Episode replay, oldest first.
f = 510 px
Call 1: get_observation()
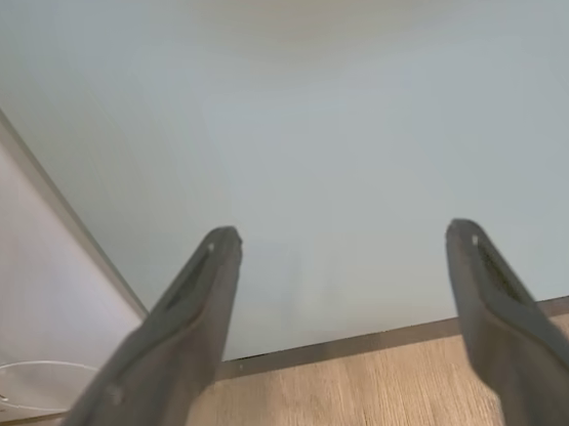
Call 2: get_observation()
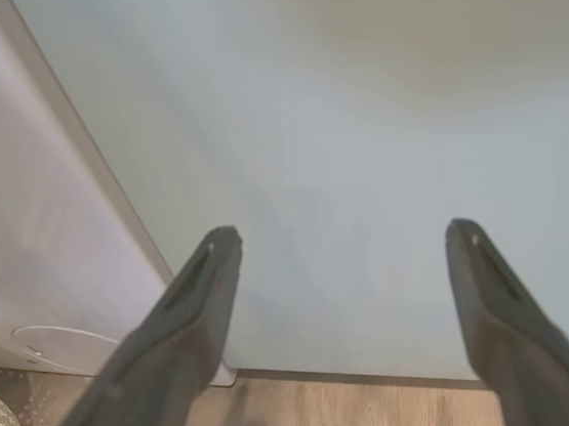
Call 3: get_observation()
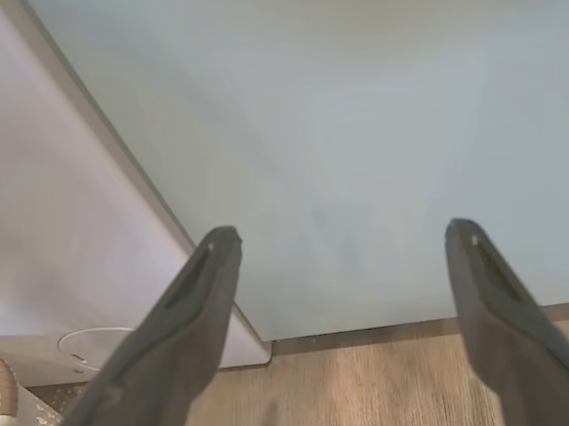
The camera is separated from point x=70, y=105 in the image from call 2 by 8.1 in.
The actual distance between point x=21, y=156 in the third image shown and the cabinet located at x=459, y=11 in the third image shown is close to 8.5 in.
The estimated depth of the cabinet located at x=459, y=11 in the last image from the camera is 7.1 in.
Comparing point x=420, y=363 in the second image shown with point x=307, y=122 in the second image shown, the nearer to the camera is point x=307, y=122 in the second image shown.
